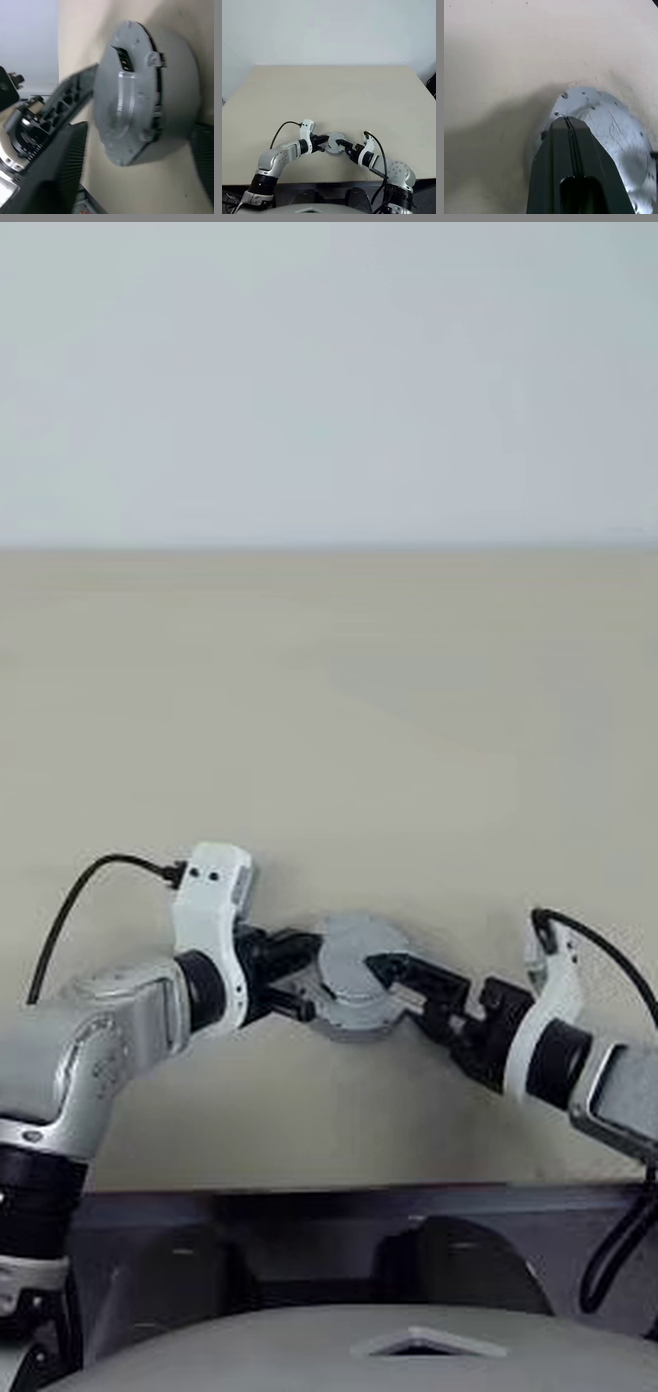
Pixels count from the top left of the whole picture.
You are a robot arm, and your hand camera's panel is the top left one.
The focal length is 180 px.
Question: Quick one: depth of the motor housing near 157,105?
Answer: around 73 mm

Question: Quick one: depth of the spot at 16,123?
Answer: around 141 mm

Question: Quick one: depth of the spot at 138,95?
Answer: around 83 mm

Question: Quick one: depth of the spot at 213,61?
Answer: around 83 mm

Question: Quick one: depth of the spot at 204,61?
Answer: around 87 mm

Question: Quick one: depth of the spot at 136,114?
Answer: around 85 mm

